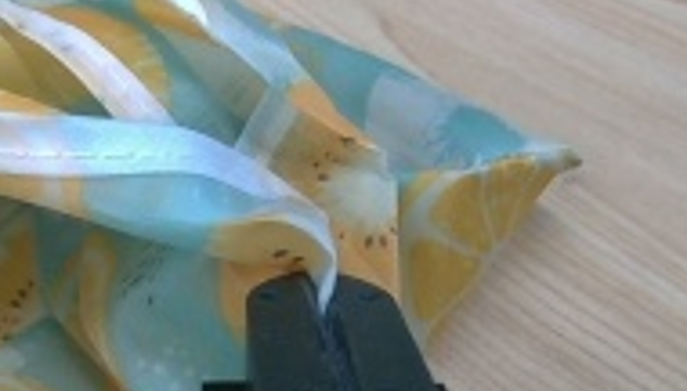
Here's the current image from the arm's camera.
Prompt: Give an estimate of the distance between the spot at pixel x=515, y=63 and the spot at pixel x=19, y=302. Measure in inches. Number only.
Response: 4.7

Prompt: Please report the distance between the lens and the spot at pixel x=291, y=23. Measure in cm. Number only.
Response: 18.9

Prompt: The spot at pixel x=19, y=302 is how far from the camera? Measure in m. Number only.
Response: 0.143

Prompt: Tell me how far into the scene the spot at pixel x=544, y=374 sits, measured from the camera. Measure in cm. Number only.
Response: 14.8

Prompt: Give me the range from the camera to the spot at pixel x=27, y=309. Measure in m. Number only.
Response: 0.143

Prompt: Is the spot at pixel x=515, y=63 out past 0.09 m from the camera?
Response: yes

